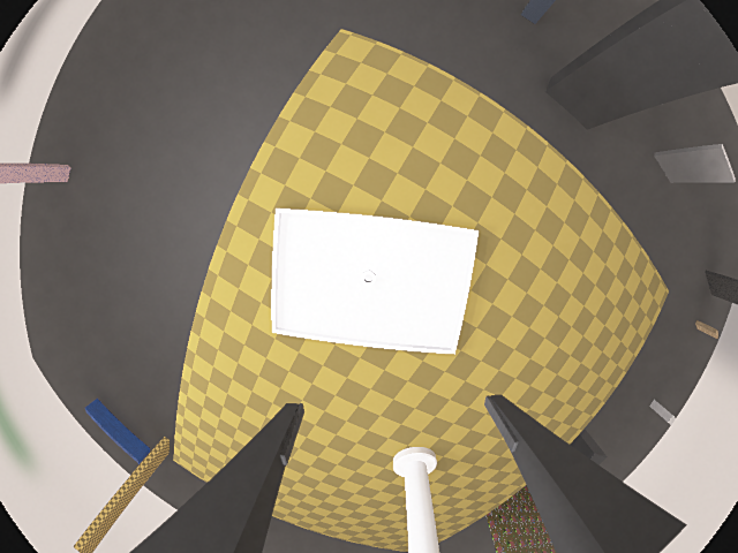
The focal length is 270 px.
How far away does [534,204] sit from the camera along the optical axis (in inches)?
13.84

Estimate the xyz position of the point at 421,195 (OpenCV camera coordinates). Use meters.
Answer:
(0.073, -0.114, 0.359)

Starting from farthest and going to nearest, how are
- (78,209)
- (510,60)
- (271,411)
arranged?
(78,209)
(510,60)
(271,411)

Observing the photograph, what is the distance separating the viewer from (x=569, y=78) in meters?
0.763

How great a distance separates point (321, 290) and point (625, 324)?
628 millimetres

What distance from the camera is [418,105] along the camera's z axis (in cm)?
33.1

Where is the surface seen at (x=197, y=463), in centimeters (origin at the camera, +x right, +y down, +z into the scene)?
(-48.8, 53.4, 52.3)

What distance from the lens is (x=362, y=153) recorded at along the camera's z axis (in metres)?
0.351

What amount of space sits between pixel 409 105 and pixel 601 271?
44.1cm

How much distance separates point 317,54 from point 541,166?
1.260m

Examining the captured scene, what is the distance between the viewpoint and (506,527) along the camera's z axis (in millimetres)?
881

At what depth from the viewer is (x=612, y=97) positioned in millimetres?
649

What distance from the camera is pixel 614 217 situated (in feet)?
1.124

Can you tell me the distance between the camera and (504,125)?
0.328 metres

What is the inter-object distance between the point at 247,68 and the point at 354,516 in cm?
192.8

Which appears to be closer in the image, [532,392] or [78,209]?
[532,392]

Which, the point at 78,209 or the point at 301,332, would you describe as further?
the point at 78,209

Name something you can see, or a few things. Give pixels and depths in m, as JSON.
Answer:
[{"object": "tray", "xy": [399, 294], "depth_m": 0.387}]
